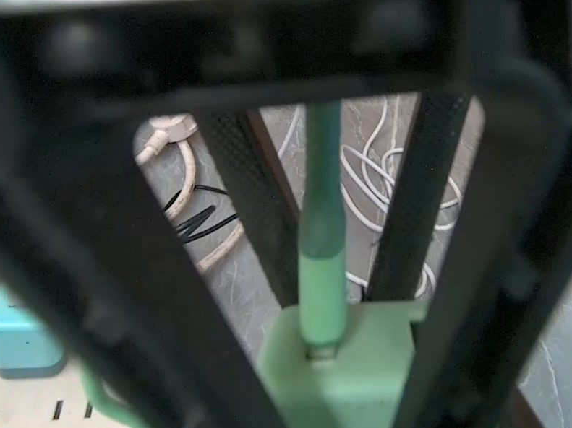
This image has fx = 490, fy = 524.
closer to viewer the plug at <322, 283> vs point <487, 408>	Point <487, 408>.
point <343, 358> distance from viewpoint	7.9 centimeters.
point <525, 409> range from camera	8.2 centimeters.
